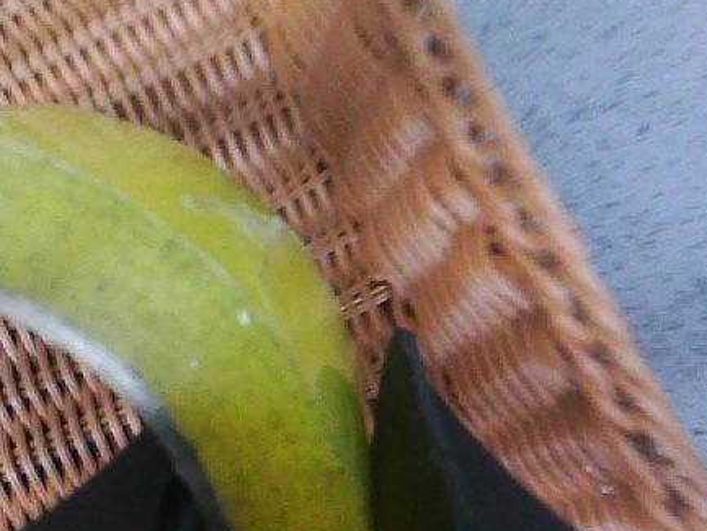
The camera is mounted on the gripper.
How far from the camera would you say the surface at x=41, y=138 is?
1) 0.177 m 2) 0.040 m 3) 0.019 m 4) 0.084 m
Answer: 4
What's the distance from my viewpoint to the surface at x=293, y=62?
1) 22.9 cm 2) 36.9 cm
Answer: 1
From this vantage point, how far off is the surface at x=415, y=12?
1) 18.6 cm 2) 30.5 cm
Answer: 1
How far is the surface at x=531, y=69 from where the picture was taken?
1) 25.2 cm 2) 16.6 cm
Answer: 1
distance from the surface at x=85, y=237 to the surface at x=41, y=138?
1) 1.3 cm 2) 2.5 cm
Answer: 1
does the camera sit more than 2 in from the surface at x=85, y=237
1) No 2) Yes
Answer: 2
